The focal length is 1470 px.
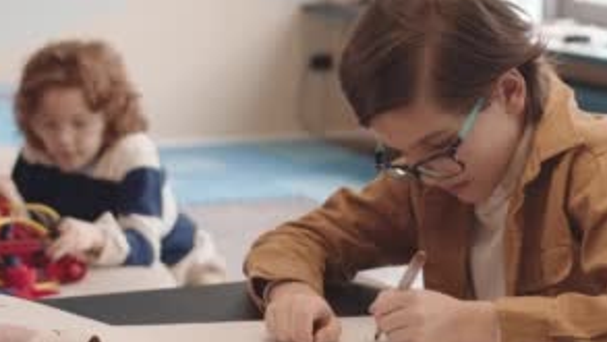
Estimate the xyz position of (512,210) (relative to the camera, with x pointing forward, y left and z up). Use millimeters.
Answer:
(1623, -228, -43)

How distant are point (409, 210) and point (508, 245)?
0.74ft

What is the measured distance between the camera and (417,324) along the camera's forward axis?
1483mm

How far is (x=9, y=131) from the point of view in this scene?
585 centimetres

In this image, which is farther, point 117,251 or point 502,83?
point 117,251

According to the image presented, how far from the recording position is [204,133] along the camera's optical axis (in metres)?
6.52

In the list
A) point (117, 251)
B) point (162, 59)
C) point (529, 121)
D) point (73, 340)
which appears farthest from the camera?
point (162, 59)

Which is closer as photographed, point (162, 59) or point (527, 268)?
point (527, 268)

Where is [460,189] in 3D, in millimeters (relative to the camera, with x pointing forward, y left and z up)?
(1653, -175, -21)

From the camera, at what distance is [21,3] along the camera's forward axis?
19.8ft

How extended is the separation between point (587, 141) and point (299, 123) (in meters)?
5.17

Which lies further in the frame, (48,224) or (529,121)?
(48,224)

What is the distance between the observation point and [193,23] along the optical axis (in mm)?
6436

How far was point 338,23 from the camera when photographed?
261 inches

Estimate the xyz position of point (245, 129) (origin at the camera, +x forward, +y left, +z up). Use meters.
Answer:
(6.62, 0.26, 0.19)

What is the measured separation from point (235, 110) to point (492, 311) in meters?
5.14

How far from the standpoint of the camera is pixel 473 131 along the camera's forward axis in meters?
1.59

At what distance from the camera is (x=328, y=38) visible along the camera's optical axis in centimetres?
671

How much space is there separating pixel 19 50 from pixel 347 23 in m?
1.47

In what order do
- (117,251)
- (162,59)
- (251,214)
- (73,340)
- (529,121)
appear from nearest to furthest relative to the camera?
(73,340), (529,121), (117,251), (251,214), (162,59)

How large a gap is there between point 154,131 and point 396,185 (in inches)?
181

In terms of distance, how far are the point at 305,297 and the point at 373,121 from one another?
20 centimetres

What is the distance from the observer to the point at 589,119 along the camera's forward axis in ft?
5.37
